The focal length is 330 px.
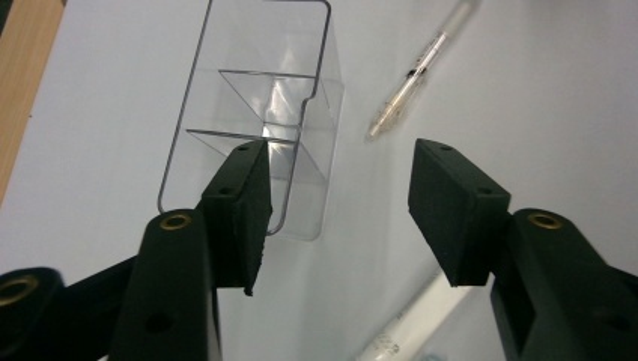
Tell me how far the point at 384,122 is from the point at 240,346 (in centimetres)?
19.4

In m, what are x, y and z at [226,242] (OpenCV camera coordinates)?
(-0.022, 0.015, 0.079)

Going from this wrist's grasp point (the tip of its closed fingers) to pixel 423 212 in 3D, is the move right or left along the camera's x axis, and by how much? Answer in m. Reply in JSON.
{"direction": "right", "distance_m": 0.022}

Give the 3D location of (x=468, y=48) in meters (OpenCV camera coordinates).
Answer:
(0.114, -0.100, 0.247)

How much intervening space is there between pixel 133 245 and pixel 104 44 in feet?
0.635

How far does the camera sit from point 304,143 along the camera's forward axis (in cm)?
15.5

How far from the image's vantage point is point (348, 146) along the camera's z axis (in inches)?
9.77

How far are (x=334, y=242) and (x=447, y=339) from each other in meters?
0.096

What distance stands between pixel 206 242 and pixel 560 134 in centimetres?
25.0

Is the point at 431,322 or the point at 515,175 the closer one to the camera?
the point at 431,322

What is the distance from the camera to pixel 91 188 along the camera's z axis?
0.277 m

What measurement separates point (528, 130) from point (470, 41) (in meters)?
0.080

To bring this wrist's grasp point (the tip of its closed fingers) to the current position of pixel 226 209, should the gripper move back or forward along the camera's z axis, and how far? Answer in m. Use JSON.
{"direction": "back", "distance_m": 0.035}

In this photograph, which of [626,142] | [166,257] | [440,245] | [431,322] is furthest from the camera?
[626,142]

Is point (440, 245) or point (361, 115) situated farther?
point (361, 115)

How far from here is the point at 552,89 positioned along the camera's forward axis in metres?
0.231

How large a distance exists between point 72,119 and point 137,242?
0.135m

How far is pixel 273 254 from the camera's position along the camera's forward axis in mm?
241

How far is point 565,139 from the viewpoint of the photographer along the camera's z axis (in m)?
0.223

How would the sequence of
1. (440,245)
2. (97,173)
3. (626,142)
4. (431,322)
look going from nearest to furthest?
(440,245)
(431,322)
(626,142)
(97,173)

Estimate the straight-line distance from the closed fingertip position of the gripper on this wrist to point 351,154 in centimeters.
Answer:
13.7

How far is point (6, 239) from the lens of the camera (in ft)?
0.917

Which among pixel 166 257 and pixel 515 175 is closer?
pixel 166 257

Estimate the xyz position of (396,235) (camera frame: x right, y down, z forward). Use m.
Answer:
(0.054, 0.038, 0.229)

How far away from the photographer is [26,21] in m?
0.349

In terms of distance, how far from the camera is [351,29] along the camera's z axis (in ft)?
0.875

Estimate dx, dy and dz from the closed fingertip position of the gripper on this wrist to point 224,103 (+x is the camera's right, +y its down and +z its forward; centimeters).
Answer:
(-6.5, -4.8, 8.1)
